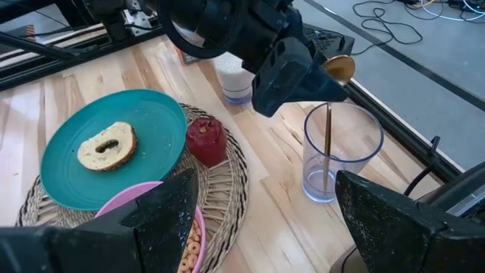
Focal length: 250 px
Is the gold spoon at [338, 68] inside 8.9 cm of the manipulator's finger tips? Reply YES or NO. NO
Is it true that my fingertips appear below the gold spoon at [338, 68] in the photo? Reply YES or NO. YES
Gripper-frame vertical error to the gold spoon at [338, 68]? up 3.4 cm
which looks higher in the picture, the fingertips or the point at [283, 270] the fingertips
